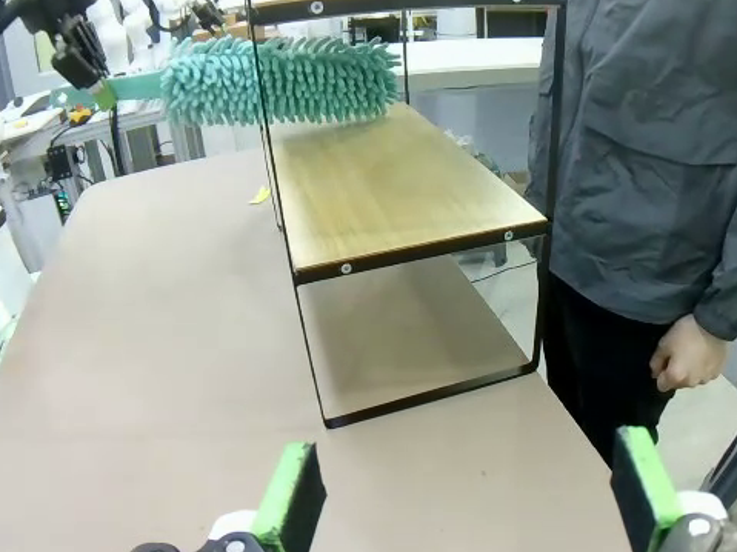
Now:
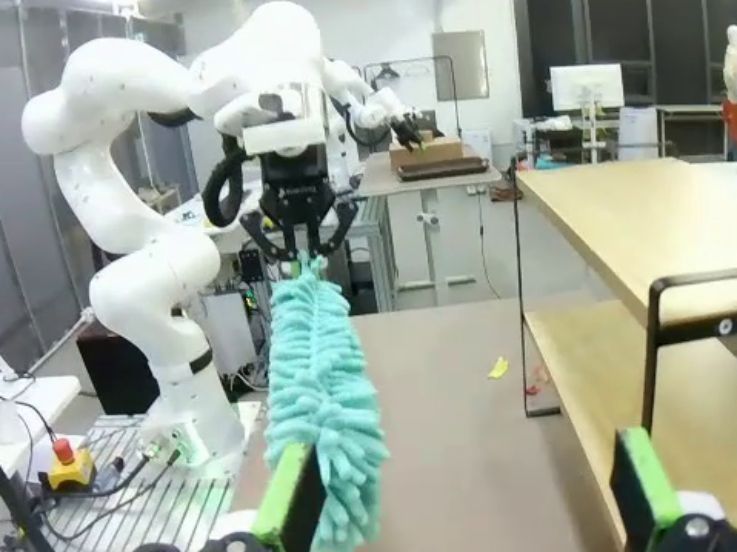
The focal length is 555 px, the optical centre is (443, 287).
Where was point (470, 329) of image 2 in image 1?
[240, 170]
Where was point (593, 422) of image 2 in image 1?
[295, 184]
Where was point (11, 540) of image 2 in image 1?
out of view
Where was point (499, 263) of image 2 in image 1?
hidden
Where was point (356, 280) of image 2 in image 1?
hidden
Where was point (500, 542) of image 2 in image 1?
[239, 328]
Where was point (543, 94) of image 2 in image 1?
out of view
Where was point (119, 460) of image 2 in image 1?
out of view
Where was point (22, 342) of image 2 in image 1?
out of view
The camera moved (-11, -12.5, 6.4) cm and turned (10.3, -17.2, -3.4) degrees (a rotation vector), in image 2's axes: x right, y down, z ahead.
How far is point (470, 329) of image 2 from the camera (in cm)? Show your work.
In image 1: (240, 170)
Lens distortion: too large to triangulate
Depth by eye ≈ 101.6 cm
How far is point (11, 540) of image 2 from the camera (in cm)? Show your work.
In image 1: out of view, so can't triangulate
Depth by eye ≈ 58.7 cm
